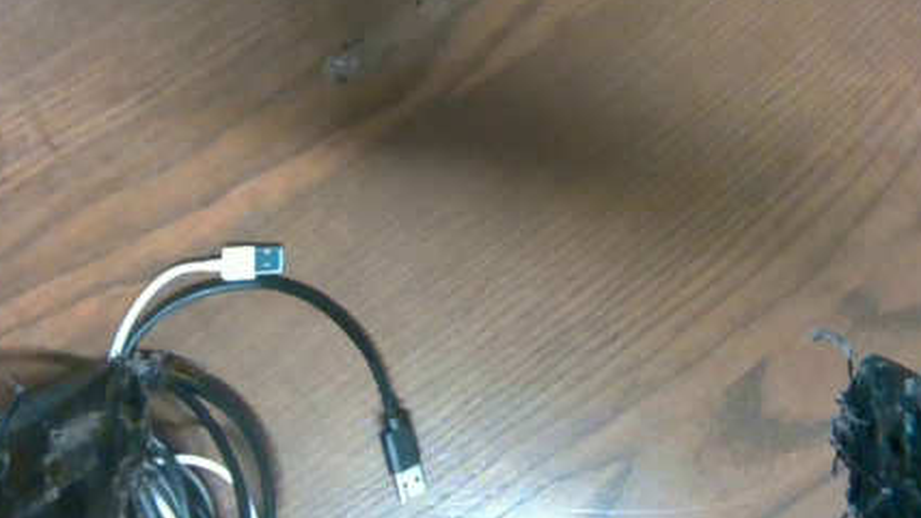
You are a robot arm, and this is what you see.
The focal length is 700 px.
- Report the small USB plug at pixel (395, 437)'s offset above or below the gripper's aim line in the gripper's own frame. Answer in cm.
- Move the gripper 15.5 centimeters down.
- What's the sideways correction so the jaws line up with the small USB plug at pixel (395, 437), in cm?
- Approximately 3.7 centimeters to the left.
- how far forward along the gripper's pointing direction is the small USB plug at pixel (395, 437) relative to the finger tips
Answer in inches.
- 6.2 inches more.
